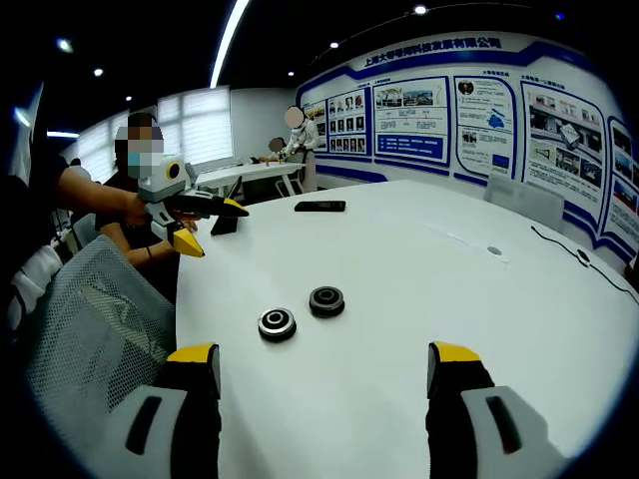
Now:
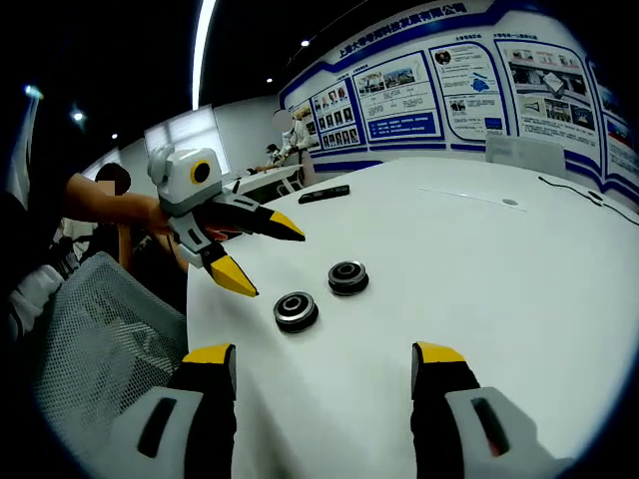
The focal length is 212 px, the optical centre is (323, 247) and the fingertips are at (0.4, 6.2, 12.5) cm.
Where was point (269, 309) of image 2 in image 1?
[253, 317]
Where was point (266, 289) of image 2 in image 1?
[252, 296]
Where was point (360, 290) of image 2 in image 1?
[337, 315]
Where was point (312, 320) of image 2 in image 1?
[291, 335]
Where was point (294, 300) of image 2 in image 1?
[276, 315]
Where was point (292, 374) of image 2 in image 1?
[270, 382]
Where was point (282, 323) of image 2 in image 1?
[263, 333]
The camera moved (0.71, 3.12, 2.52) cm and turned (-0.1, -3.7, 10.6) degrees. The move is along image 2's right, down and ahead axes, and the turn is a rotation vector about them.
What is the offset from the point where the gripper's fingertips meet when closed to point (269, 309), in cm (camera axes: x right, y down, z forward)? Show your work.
Same point in image 1: (253, 317)
Lens distortion: too large to triangulate
Estimated depth ≈ 23.1 cm
Right of the camera ≈ -6.3 cm
Down from the camera ≈ 7.2 cm
From the fingertips = (right, down, depth) - fingertips = (-6.3, 7.2, 23.1) - (0.4, 6.2, 12.5) = (-6.7, 1.0, 10.6) cm
Between the fingers? no
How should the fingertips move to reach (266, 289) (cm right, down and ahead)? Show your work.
Same point in image 1: (252, 296)
Lens distortion: too large to triangulate
Estimated depth ≈ 26.7 cm
Right of the camera ≈ -7.6 cm
Down from the camera ≈ 5.6 cm
From the fingertips = (right, down, depth) - fingertips = (-7.6, 5.6, 26.7) - (0.4, 6.2, 12.5) = (-8.0, -0.6, 14.2) cm
Between the fingers? no
